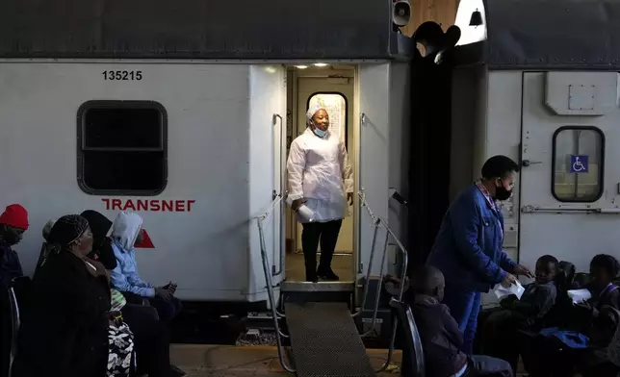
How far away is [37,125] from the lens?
5781 mm

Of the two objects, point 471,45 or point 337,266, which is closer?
point 471,45

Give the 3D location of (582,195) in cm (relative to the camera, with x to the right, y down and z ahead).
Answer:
(221, 6, 575)

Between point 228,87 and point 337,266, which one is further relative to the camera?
point 337,266

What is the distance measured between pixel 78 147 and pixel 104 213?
22.6 inches

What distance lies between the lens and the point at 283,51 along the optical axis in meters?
5.67

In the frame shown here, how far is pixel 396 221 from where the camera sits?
616cm

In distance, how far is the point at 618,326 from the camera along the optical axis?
12.9 feet

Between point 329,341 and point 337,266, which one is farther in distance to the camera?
point 337,266

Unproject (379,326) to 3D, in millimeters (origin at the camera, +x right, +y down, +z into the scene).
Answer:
(582, 1152, 5914)

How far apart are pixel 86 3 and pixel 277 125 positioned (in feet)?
6.07

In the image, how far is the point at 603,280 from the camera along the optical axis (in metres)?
4.61

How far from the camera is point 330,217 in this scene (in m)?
6.28

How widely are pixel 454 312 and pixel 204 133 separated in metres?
2.44

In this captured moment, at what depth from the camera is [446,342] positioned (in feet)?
12.5

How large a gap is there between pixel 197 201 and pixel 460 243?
7.39 feet

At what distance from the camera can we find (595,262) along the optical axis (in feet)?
15.2

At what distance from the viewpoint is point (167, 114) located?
573 centimetres

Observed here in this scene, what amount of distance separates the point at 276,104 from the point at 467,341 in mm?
2539

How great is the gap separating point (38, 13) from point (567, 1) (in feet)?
14.2

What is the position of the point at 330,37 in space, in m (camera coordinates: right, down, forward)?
(0.17, -1.21, 5.69)
